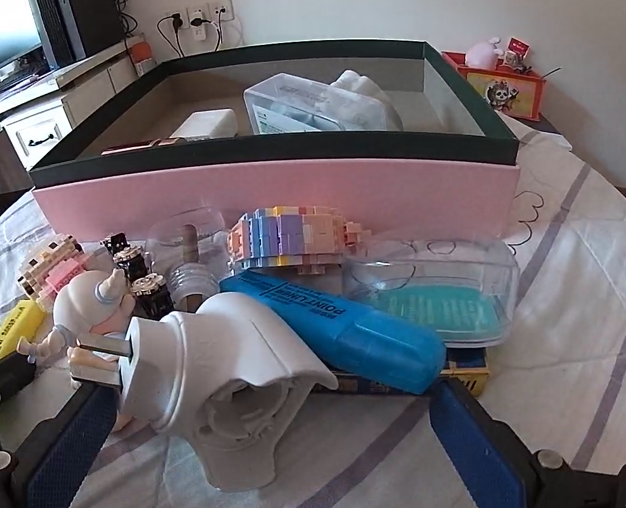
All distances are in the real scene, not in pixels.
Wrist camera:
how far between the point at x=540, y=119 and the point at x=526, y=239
It's about 1217 mm.
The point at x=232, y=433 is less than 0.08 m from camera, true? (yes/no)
No
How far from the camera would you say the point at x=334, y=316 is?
I'd say 118 mm.
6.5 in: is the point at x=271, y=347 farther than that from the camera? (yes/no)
No
